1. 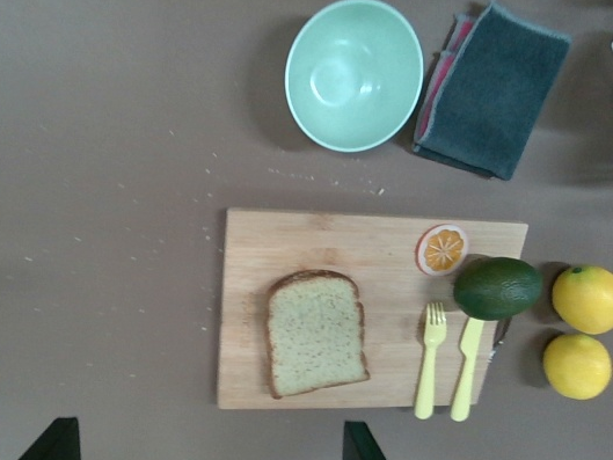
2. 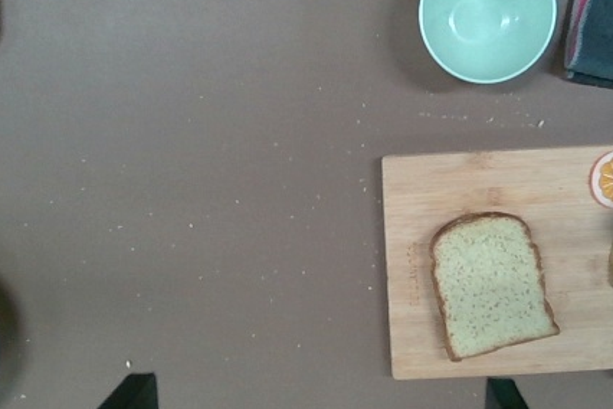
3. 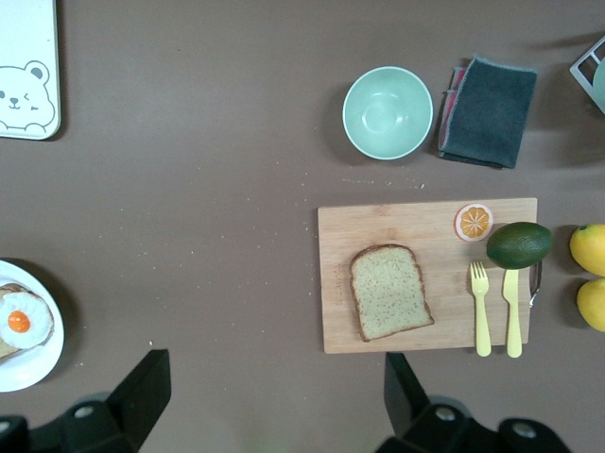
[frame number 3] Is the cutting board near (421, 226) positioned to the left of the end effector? no
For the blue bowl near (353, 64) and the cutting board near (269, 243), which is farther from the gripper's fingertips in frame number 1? the blue bowl
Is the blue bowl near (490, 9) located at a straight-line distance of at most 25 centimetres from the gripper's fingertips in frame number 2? no
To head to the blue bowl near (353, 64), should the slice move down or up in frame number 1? up
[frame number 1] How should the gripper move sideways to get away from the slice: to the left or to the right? left
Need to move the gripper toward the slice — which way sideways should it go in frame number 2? right
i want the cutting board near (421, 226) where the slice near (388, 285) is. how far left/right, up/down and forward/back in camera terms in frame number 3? 5.0 centimetres to the left; 8.8 centimetres down; 0.0 centimetres forward
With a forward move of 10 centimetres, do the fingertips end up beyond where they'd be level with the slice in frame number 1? no
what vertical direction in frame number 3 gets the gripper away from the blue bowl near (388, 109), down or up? down
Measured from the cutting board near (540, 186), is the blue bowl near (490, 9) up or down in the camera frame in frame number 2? up
